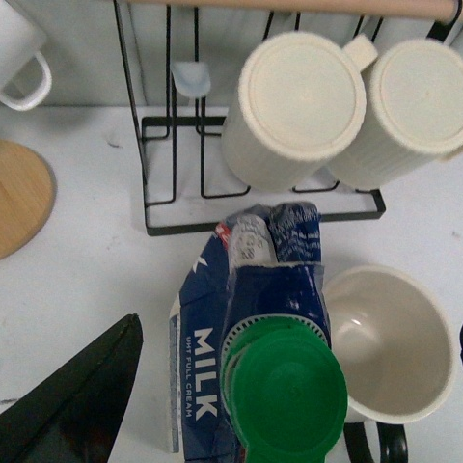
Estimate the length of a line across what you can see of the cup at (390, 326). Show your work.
Real span ≈ 9.6 cm
Edges: (381, 266), (406, 423)
Apparent span = √((406 − 381)² + (423 − 266)²) = 159 px
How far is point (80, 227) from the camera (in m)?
0.328
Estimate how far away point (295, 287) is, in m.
0.108
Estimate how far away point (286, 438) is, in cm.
8.5
